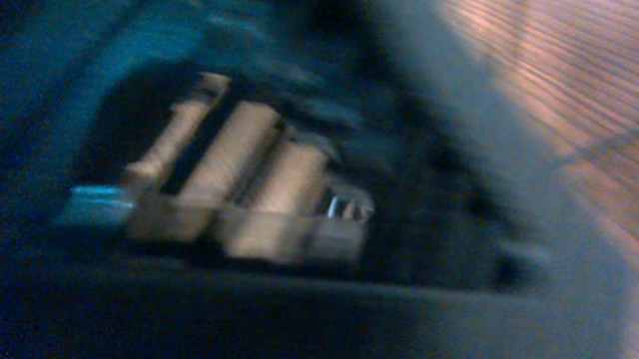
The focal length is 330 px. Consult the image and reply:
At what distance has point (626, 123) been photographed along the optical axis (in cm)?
20.2

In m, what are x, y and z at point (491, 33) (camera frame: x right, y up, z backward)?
(0.145, 0.120, -0.266)

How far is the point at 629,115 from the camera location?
0.665 feet

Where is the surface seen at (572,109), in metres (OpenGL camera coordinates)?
(0.175, 0.047, -0.219)

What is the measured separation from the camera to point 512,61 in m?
0.250

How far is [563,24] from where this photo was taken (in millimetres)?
239

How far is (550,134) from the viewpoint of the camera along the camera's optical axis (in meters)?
0.222

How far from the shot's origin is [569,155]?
212 millimetres

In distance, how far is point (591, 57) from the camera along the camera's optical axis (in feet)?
0.734

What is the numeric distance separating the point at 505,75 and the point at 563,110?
0.161ft

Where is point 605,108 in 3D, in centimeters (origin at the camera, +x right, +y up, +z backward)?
(18.9, 4.6, -21.0)

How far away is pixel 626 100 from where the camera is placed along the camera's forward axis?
0.206 m

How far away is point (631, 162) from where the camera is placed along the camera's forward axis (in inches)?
7.68
